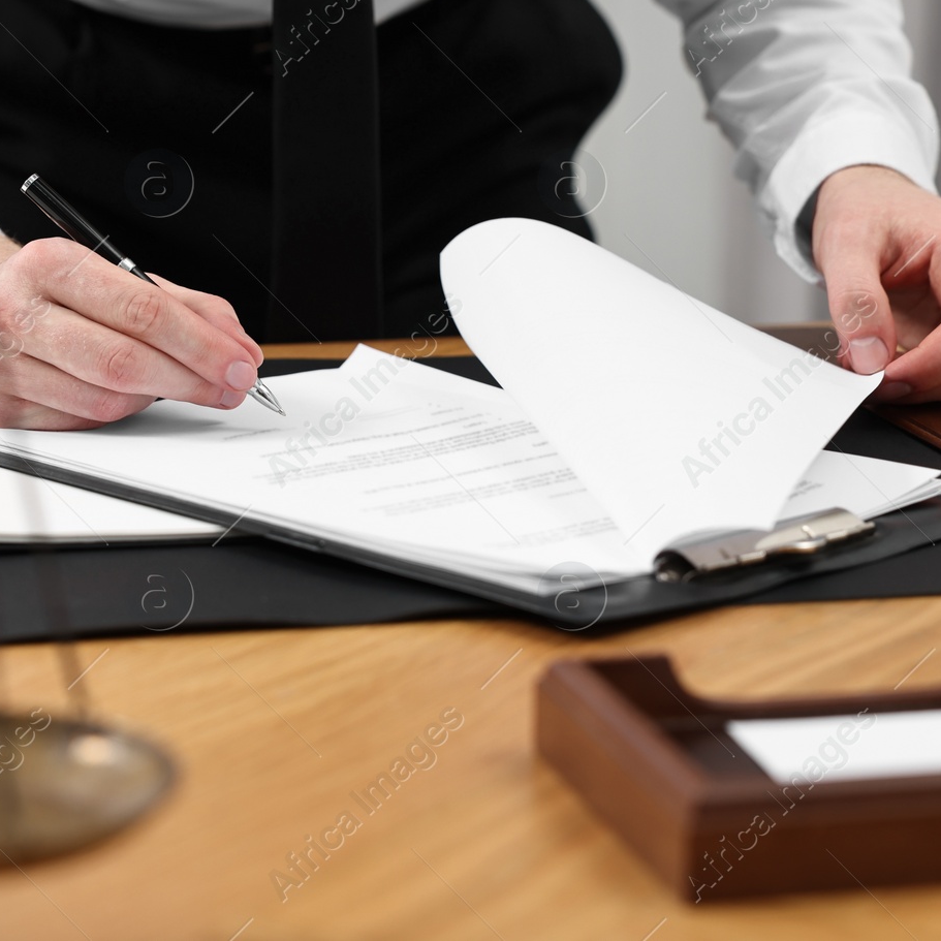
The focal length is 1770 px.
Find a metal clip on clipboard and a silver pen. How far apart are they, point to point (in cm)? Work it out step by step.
Metal clip on clipboard: at (761, 544), depth ≈ 54.8 cm
Silver pen: at (105, 249), depth ≈ 74.6 cm
Difference across the image ≈ 25.6 cm
Depth difference = 74.6 − 54.8 = 19.8 cm
Total distance = √(difference across the image² + depth difference²) = √(25.6² + 19.8²) = 32.4 cm
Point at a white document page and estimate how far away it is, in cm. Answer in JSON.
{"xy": [366, 467], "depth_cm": 61.5}
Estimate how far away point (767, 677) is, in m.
0.492
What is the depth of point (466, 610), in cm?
52.8
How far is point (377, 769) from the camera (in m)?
0.450
